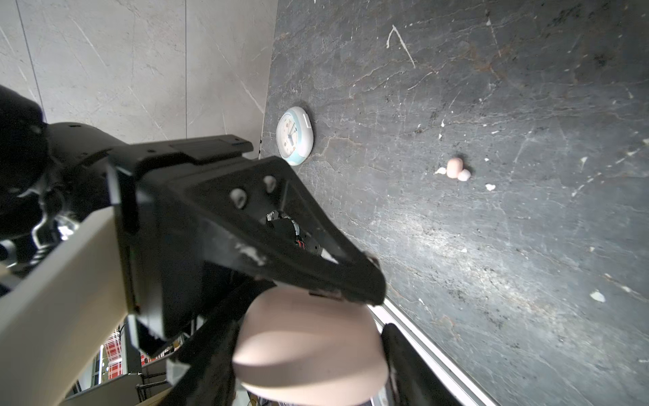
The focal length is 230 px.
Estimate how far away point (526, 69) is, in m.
0.21
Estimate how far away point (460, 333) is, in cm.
27.4
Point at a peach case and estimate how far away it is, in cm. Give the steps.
Position in the image: (308, 347)
Edge pixels: (239, 332), (386, 369)
Span in pixels = √((386 - 239)² + (369 - 332)²) = 152 px
Actual span ≈ 5.5 cm
Distance = focal length × actual span / span in pixels = 230 × 5.5 / 152 = 8.3 cm
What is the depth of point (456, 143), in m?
0.26
